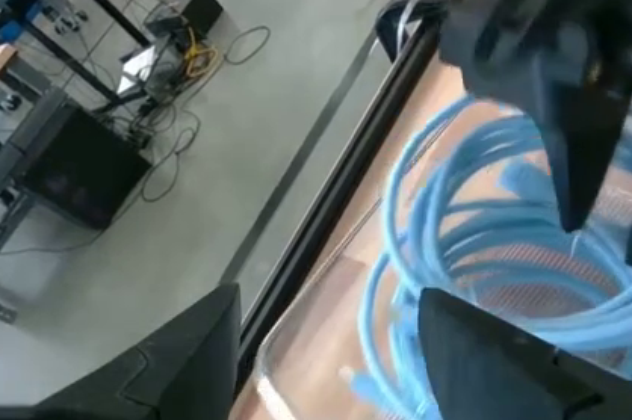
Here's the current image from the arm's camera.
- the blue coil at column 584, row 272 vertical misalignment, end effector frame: down: 6.6 centimeters
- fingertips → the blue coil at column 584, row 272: 23.3 centimeters
